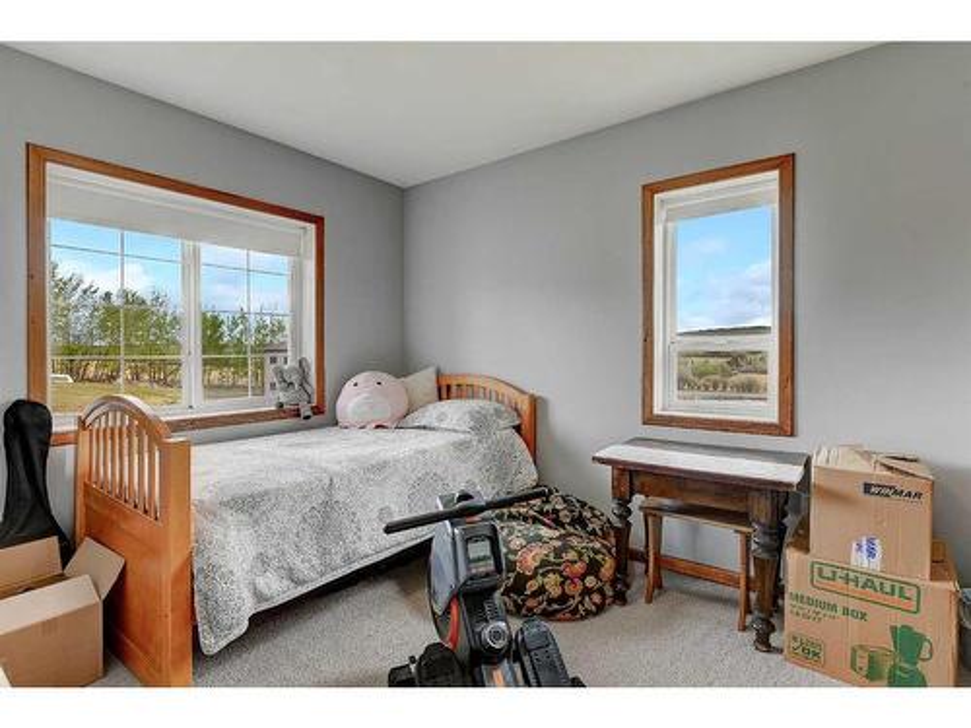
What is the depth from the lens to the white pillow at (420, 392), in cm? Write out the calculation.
Opposite edges: (419, 370), (426, 405)
True span across the view ~ 25.4 cm
Span in pixels = sqrt((426 - 419)**2 + (405 - 370)**2) = 36 px
Focal length ~ 510 px
Depth = focal length * true span / span in pixels = 510 * 25.4 / 36 = 359.8 cm
